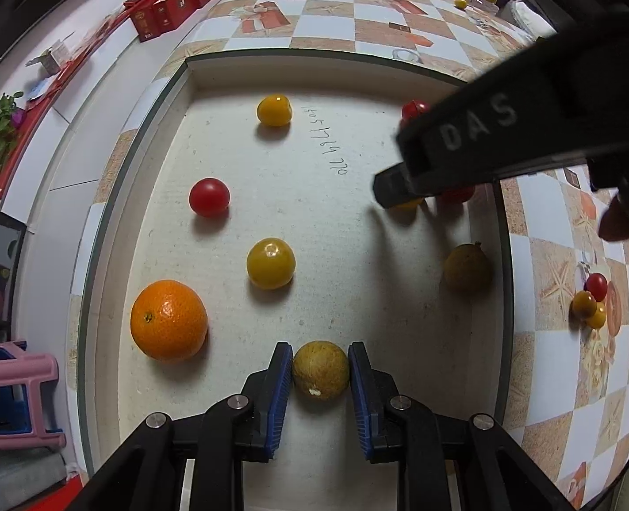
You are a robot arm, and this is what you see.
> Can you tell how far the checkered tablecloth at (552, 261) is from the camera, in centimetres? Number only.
14.6
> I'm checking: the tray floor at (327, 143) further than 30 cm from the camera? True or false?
False.
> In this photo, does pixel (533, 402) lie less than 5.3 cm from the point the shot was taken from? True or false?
False.
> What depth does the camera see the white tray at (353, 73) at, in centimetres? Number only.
16.4
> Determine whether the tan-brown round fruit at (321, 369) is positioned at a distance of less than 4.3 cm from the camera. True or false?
False.
